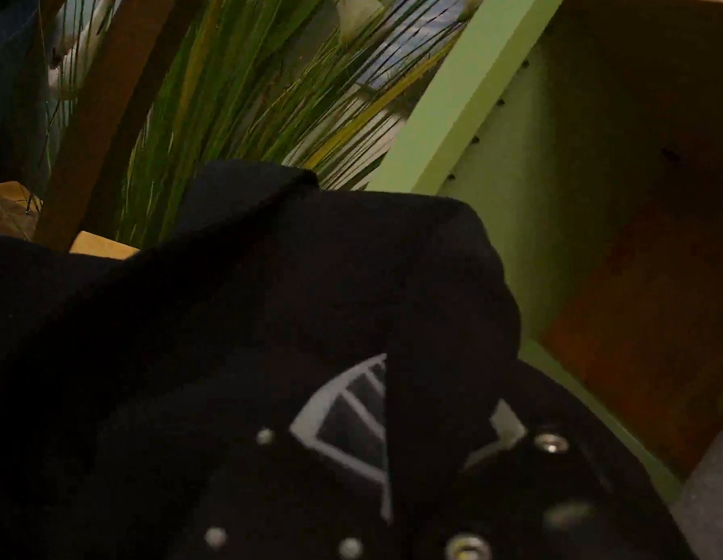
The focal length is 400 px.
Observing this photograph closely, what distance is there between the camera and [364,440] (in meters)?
0.082

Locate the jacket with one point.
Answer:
(230,303)

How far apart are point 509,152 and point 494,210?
0.048 m

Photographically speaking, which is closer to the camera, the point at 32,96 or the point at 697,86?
the point at 697,86

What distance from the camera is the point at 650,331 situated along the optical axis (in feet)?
1.125

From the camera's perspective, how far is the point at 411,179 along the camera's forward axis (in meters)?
0.240

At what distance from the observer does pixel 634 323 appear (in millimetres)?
358

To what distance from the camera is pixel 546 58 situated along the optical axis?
0.243 m

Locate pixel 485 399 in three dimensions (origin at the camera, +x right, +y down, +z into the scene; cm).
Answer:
(2.8, 2.8, 8.8)

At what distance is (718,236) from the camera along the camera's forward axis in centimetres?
30.7

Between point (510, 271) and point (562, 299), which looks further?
point (562, 299)

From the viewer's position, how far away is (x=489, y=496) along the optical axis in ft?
0.211

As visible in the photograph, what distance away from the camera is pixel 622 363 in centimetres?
35.8

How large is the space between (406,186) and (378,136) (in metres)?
0.454

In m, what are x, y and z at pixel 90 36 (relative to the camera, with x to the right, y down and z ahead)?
(-0.469, -0.404, 0.586)

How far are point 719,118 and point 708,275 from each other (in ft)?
0.526

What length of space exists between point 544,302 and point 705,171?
0.212 metres

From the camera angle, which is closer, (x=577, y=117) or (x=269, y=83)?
(x=577, y=117)
